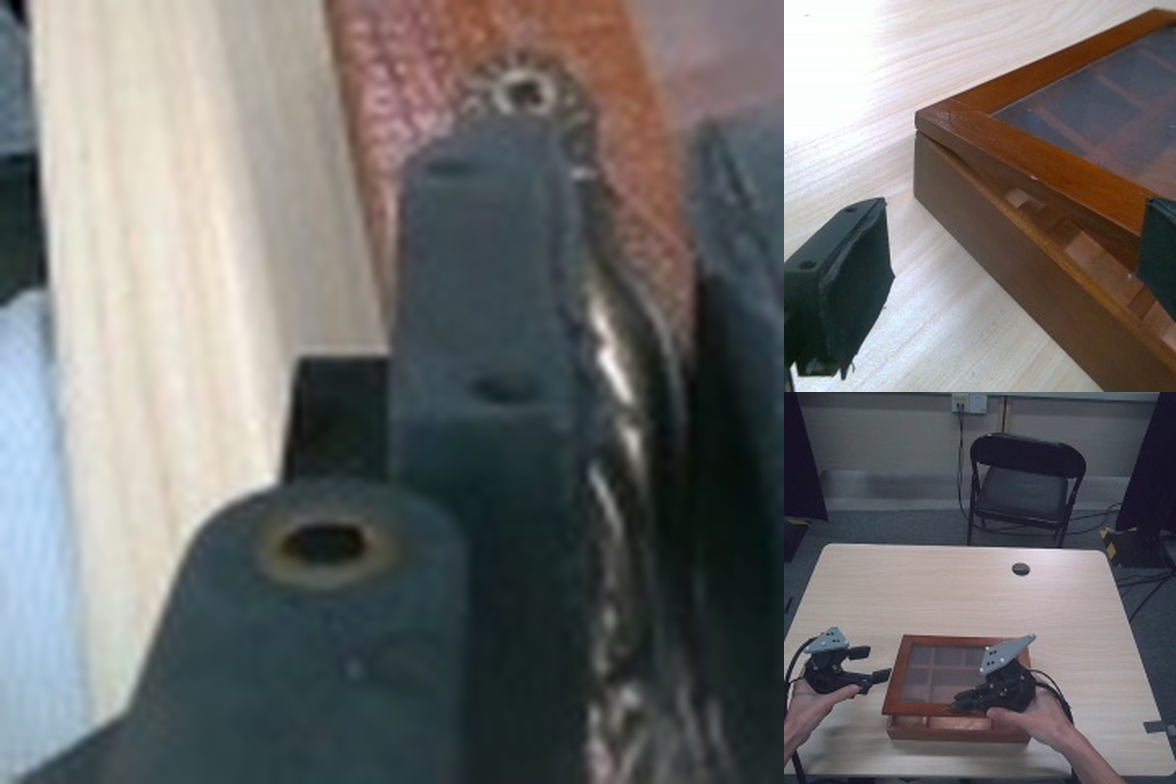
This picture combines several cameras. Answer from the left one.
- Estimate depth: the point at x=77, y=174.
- Approx. 11.1 inches.
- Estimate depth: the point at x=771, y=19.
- Approx. 6.4 inches.
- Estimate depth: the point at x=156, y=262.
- Approx. 10.6 inches.
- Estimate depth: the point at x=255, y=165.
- Approx. 10.7 inches.
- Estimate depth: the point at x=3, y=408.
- Approx. 14.5 inches.
